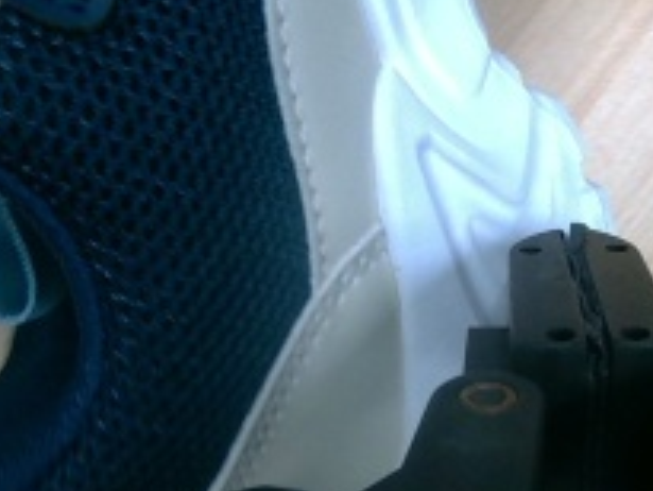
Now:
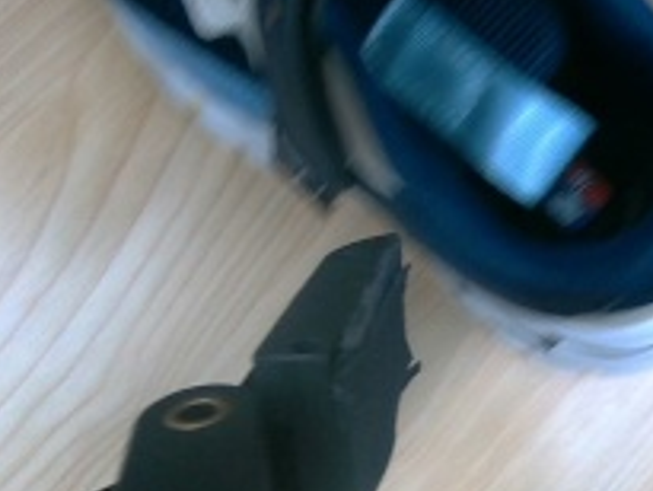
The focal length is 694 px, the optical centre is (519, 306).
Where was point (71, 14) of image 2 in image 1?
out of view
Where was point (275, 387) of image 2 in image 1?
on the gripper
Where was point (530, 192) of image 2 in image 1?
moved
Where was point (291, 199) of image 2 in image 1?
hidden
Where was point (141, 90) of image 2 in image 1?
out of view
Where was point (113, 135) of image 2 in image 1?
out of view
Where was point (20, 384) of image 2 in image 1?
out of view
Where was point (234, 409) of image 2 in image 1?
on the gripper
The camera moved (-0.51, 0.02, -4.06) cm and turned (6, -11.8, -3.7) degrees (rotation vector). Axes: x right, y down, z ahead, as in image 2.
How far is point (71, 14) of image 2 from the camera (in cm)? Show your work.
In image 1: out of view, so can't triangulate
Estimated depth ≈ 20.3 cm
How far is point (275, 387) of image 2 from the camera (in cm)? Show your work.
In image 1: it moves with the camera, so can't triangulate
Estimated depth ≈ 7.8 cm
